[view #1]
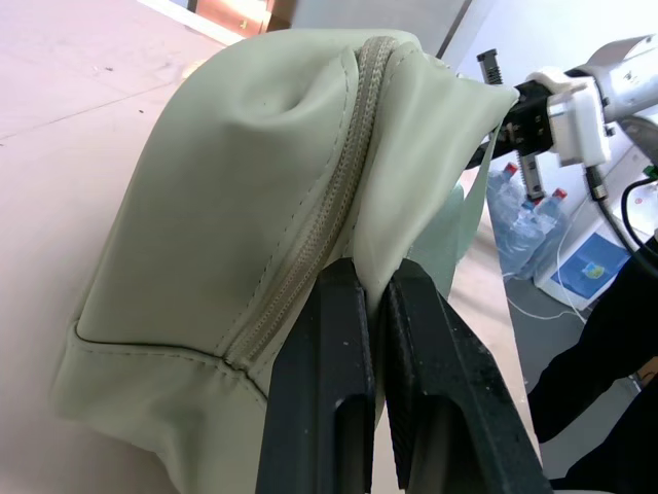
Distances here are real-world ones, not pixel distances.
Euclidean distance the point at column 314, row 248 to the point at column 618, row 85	30 centimetres
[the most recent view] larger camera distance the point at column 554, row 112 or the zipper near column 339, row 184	the point at column 554, row 112
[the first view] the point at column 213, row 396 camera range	11 centimetres
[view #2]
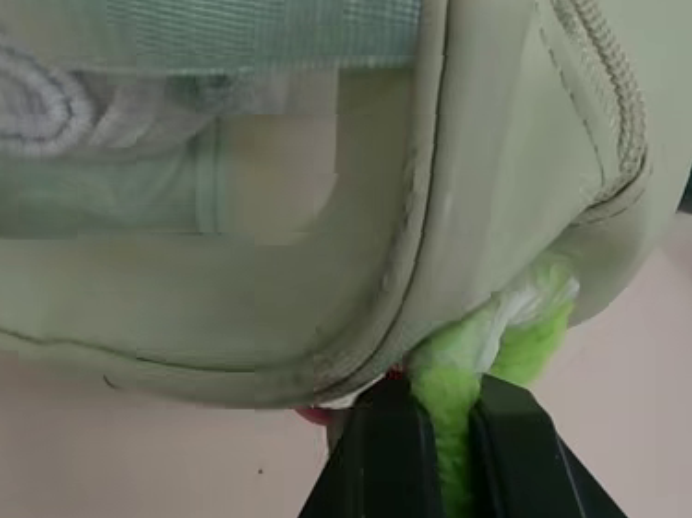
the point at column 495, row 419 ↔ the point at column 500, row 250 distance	2 centimetres
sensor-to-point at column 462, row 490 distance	8 centimetres
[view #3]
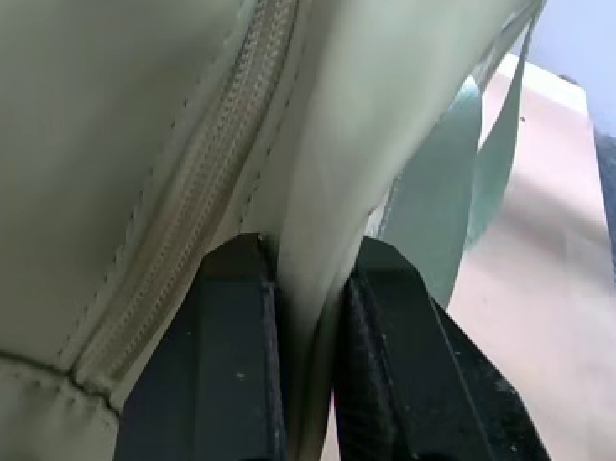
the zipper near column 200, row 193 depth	10 centimetres
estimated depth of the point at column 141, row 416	6 centimetres
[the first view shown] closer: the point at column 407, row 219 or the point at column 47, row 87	the point at column 407, row 219
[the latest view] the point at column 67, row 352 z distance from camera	10 centimetres
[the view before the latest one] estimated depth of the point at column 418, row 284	7 centimetres
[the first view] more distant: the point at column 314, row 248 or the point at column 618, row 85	the point at column 618, row 85
